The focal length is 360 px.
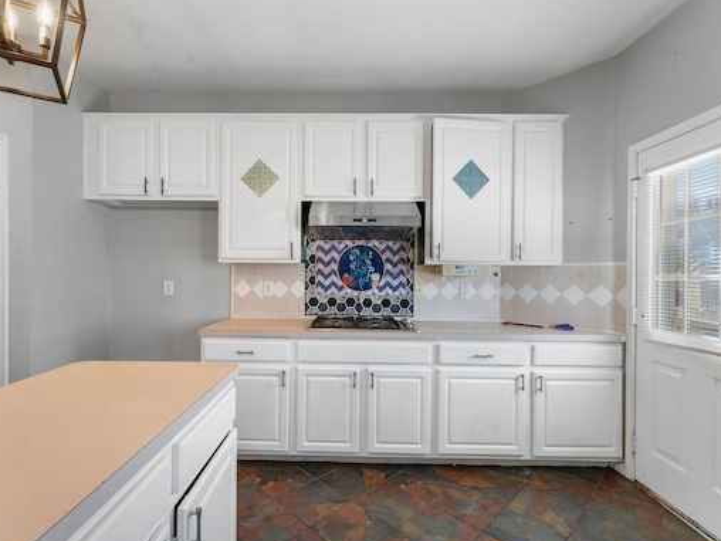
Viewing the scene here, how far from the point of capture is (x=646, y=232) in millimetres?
2193

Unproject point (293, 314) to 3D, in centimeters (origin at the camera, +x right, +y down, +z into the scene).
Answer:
(-55, 36, 287)

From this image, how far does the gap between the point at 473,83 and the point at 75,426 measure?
118 inches

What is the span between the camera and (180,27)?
2.04 m

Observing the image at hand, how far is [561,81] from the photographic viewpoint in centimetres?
264

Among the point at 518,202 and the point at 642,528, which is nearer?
the point at 642,528

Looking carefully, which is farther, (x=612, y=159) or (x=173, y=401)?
(x=612, y=159)

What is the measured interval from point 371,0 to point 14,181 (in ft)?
7.70

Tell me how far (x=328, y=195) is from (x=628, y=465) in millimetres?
2553

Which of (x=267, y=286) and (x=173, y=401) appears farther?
(x=267, y=286)

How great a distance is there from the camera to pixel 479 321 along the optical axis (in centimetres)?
288

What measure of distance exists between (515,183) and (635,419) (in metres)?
1.64

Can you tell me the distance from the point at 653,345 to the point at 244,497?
247 cm

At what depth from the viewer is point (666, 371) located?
207cm

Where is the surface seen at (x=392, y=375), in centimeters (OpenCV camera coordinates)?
(20, 67, 231)

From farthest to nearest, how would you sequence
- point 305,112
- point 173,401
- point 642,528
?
point 305,112
point 642,528
point 173,401

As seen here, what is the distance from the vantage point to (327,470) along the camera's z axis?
225cm

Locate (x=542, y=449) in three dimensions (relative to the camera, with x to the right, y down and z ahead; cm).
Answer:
(114, 113, 232)

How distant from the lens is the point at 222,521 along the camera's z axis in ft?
3.90

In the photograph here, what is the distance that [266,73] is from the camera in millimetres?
2527

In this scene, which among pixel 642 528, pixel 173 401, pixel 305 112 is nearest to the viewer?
pixel 173 401

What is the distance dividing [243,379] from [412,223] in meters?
1.52

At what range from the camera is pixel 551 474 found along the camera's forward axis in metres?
2.31
